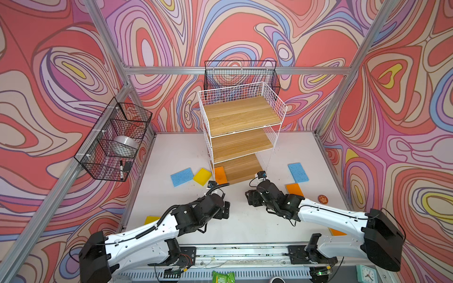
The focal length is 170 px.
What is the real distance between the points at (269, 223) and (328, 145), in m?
0.705
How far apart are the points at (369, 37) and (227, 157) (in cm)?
86.6
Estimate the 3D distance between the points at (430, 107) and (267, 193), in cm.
61.3
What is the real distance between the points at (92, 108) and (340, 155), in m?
1.300
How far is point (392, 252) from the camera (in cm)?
41.1
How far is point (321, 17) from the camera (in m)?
0.779
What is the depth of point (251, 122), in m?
0.695
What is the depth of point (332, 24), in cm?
79.8
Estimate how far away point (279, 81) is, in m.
1.015
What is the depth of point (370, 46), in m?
0.828
